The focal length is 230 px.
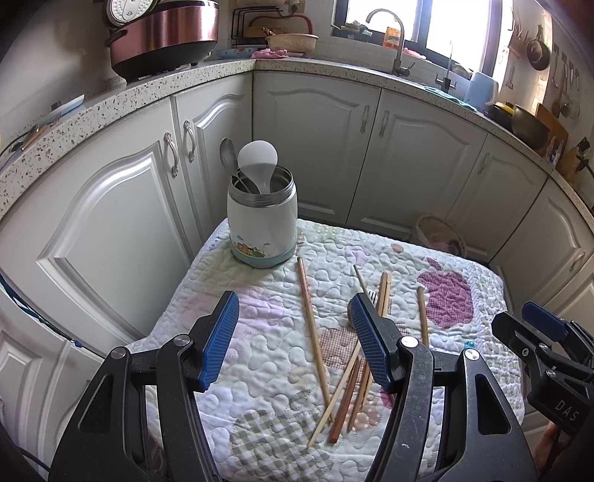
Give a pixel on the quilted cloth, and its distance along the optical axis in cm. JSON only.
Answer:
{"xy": [260, 356], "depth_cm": 25.0}

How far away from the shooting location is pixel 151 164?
14.64 inches

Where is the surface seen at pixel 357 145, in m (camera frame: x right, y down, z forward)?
(0.239, -0.367, 0.785)

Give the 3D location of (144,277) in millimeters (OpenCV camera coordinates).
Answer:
(-329, 76, 422)

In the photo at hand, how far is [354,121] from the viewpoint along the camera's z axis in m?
0.719

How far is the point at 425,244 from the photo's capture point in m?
0.763

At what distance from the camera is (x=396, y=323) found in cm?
29.1

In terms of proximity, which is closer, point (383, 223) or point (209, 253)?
point (209, 253)

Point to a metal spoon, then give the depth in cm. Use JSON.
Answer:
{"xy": [227, 154], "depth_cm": 26.4}

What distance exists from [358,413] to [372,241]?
0.279 meters

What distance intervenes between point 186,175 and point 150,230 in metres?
0.168

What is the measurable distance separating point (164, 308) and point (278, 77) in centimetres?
81.9

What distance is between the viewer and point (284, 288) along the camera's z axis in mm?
319

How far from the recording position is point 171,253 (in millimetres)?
518

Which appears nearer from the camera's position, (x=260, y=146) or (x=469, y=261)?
(x=260, y=146)

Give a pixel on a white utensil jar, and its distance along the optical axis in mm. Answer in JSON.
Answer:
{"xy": [261, 226], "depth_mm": 285}

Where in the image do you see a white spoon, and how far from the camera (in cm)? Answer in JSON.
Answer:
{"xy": [258, 159], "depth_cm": 29.4}

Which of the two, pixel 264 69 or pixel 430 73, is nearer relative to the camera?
pixel 264 69

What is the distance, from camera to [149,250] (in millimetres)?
430

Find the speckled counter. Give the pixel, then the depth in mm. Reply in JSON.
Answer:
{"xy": [148, 89], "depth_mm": 263}

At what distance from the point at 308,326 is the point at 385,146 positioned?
2.428 feet

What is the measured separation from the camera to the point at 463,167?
2.289ft
